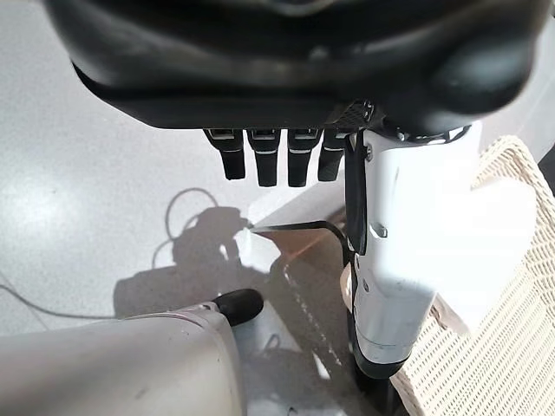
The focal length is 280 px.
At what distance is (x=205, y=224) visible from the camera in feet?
1.87

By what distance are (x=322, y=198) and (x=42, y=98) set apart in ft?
1.91

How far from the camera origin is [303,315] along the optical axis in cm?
59.6

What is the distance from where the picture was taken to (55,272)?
47.7 centimetres

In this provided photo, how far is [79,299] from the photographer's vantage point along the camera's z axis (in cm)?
47.9

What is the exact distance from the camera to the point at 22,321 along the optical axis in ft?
1.49

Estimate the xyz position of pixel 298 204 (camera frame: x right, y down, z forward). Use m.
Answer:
(0.033, 0.003, 0.643)

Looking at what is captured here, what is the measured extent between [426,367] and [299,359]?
12.35 inches

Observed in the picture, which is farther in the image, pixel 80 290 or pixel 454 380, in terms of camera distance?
pixel 80 290

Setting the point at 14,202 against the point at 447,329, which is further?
the point at 14,202

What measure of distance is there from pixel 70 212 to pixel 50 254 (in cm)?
7.5

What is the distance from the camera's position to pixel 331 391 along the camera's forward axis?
22.83 inches

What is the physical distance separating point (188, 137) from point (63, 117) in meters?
0.22

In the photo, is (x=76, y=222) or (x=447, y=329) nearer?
(x=447, y=329)

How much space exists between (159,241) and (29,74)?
1.285 ft

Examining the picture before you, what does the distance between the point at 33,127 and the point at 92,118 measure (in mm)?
95

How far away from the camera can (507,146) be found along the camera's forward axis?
33.4 centimetres

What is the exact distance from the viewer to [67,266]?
48.3 cm

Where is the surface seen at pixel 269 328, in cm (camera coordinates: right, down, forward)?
(-3.0, 25.2, 57.0)

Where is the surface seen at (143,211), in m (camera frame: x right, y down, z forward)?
(-0.265, 0.014, 0.535)

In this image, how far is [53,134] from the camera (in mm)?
515
